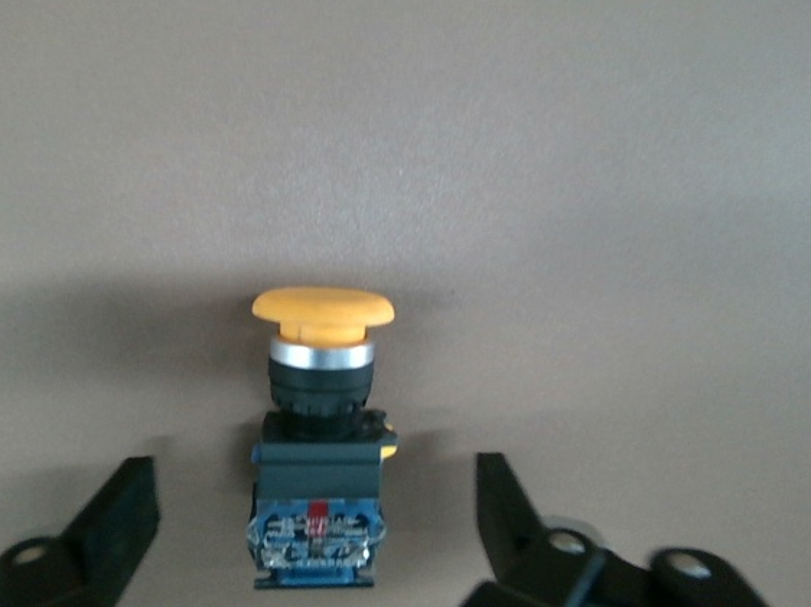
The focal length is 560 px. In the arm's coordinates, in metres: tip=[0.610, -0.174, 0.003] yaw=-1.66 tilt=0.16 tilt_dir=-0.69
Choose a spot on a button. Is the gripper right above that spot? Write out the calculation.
Button: pixel (319, 420)
Where the gripper would land: (315, 466)
Gap right in the image ≈ 0.000 m
Gap up in the image ≈ 0.017 m
Image right, in the arm's axes = (cos(yaw), sin(yaw)) = (cos(-1.66), sin(-1.66)) = (-0.089, -0.996)
Image up, in the arm's axes = (-sin(yaw), cos(yaw)) = (0.996, -0.089)
Move = gap right × image right + gap up × image up = 0.000 × (-0.089, -0.996) + 0.017 × (0.996, -0.089) = (0.017, -0.002) m
Target = tip + move = (0.610, -0.174) + (0.017, -0.002) = (0.627, -0.176) m
Length of the move = √(0.017² + (-0.002)²) = 0.017 m
Lined up (within 0.02 m)? 0.017 < 0.02, so yes
